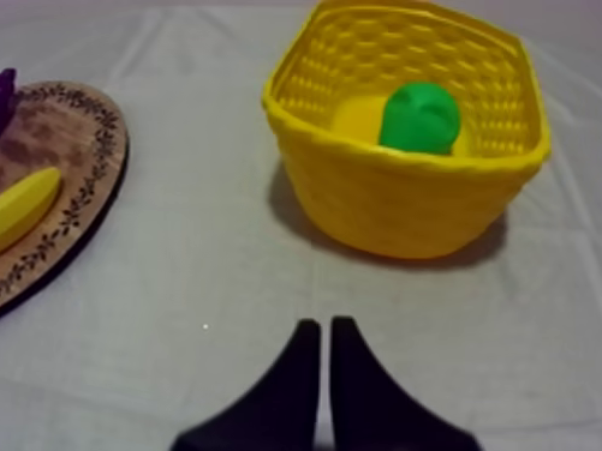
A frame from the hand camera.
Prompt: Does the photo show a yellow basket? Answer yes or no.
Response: Yes

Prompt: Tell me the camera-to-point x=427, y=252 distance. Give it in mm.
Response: 304 mm

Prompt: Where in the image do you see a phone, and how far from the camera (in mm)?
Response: Not visible

